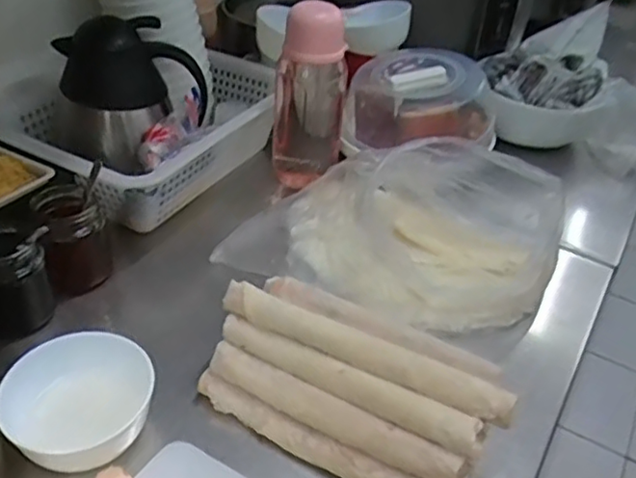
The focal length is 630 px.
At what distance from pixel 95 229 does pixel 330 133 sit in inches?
12.00

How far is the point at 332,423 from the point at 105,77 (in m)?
0.425

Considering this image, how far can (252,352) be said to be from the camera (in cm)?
49.5

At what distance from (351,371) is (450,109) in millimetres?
449

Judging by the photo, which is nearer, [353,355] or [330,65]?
[353,355]

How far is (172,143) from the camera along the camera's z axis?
26.42 inches

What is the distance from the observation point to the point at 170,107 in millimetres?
707

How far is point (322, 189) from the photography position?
705mm

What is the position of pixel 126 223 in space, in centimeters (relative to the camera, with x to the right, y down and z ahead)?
(-20.8, -1.7, 68.3)

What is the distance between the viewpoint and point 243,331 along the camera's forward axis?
19.58 inches

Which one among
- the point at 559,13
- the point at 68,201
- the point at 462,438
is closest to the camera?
the point at 462,438

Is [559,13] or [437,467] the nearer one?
[437,467]

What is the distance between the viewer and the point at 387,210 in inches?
25.87

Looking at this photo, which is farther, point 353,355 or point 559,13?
point 559,13

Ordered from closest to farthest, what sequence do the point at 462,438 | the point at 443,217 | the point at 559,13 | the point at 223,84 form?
the point at 462,438, the point at 443,217, the point at 223,84, the point at 559,13

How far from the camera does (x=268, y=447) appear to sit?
0.479 metres

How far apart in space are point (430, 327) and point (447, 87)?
0.347 meters

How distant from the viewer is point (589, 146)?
90.3 cm

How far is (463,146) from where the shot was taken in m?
0.638

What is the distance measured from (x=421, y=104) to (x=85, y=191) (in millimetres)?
413

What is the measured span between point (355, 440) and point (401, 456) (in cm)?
3.5

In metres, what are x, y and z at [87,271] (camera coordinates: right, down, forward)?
(-0.225, 0.031, 0.613)

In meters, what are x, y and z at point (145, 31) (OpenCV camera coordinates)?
(-0.184, -0.221, 0.670)
